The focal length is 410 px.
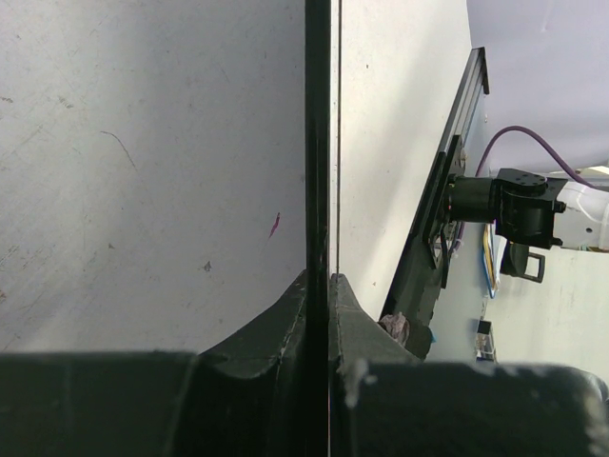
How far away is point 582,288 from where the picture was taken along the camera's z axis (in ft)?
7.807

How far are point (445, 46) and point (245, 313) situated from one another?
0.457 metres

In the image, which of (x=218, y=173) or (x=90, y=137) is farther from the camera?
(x=218, y=173)

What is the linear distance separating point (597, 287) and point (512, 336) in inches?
23.16

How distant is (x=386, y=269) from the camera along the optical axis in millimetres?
409

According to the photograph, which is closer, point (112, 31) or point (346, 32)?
point (112, 31)

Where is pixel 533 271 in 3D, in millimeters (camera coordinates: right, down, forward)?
(1414, 268, 2423)

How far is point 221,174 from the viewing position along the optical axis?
8.32 inches

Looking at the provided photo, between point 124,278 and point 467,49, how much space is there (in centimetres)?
62.6

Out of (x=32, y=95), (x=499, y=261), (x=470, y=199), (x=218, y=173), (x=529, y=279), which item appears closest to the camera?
(x=32, y=95)

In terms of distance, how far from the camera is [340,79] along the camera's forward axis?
301 millimetres

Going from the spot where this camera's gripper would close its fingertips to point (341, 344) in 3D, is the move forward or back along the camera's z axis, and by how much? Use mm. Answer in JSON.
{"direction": "back", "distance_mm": 67}

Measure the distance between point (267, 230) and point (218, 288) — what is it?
48 mm

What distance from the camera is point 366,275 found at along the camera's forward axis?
1.208ft

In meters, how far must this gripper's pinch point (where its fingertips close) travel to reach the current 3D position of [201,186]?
0.085

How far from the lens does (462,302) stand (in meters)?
0.736

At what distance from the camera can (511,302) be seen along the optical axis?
8.266ft

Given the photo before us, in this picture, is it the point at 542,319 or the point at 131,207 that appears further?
the point at 542,319

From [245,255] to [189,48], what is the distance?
4.17 inches

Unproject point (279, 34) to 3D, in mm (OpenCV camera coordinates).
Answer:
(-14, -112, 241)

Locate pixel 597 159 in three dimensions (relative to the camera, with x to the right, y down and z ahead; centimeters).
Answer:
(59.1, -14.0, 78.2)

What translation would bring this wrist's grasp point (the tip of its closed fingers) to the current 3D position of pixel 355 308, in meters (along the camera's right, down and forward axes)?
(0.006, 0.002, -0.044)

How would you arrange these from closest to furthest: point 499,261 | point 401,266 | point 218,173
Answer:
point 218,173 → point 401,266 → point 499,261

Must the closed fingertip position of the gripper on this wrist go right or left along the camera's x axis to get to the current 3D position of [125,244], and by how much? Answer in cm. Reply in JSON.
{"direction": "left", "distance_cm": 7.9}

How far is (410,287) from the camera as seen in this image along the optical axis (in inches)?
18.28

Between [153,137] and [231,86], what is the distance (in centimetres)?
5.5

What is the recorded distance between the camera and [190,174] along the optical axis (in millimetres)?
195
